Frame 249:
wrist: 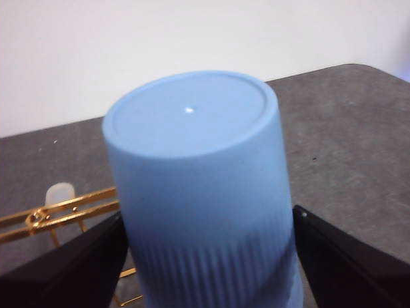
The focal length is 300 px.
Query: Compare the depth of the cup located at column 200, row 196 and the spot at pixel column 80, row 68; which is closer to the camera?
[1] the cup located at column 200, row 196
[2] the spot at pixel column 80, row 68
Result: 1
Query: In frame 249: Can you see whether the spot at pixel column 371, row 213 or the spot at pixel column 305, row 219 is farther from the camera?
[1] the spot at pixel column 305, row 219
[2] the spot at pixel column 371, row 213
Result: 2
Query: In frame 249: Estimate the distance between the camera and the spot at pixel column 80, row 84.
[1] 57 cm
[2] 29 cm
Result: 1
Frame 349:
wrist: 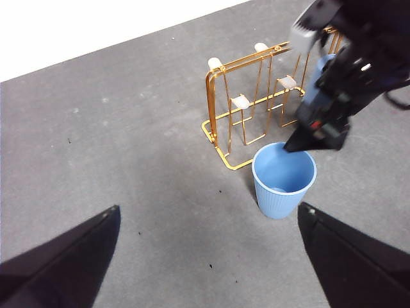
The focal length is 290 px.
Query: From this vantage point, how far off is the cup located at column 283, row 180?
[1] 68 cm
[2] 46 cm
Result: 2
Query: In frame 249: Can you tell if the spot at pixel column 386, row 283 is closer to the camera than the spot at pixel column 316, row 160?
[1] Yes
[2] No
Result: 1
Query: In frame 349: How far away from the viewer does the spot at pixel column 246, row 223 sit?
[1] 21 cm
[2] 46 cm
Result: 2
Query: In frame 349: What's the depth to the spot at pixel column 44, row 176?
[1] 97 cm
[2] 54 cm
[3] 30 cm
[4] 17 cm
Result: 2
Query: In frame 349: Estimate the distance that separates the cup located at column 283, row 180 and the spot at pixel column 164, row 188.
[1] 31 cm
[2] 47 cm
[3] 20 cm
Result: 3
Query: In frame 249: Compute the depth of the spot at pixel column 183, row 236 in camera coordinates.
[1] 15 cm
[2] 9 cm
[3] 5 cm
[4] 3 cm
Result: 2
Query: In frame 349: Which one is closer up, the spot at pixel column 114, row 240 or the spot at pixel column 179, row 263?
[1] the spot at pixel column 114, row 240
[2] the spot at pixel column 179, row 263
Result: 1
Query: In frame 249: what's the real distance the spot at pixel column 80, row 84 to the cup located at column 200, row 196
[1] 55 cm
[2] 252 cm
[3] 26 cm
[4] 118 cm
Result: 1
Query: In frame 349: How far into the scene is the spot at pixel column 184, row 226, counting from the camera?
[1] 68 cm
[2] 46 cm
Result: 2
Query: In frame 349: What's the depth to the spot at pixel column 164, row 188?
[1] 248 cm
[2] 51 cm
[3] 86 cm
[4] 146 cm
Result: 2
